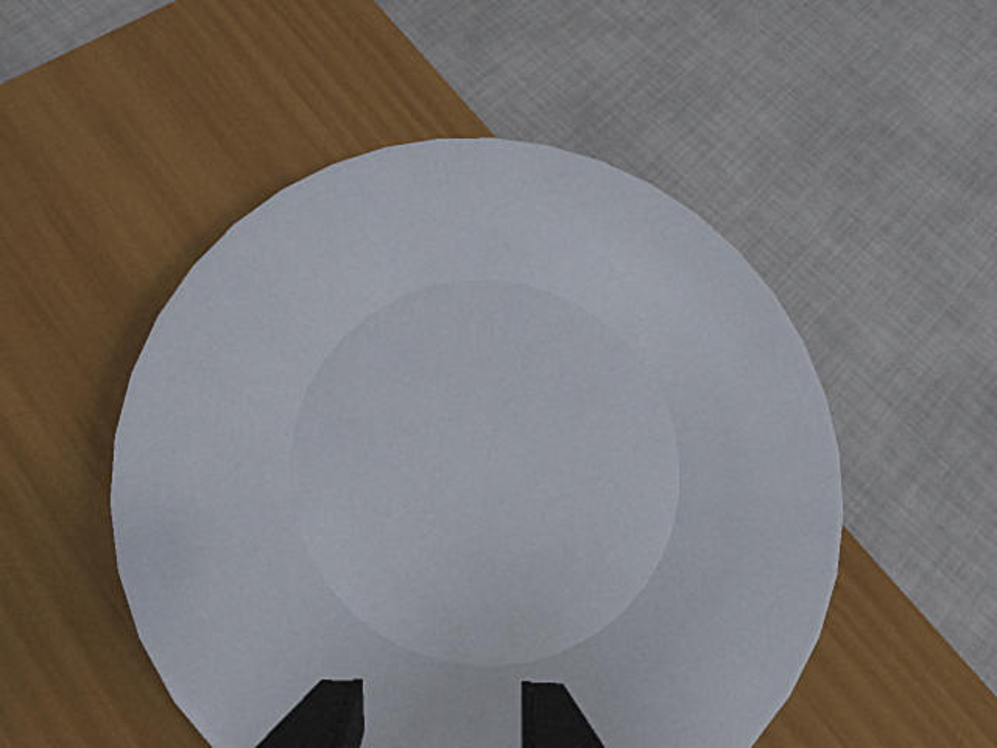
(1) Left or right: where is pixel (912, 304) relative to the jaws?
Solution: right
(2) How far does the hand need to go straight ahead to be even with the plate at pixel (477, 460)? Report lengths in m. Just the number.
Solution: 0.139
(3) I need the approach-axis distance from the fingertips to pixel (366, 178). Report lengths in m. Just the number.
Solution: 0.172
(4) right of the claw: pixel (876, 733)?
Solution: yes
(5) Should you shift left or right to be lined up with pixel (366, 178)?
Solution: left
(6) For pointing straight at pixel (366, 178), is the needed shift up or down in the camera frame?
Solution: up
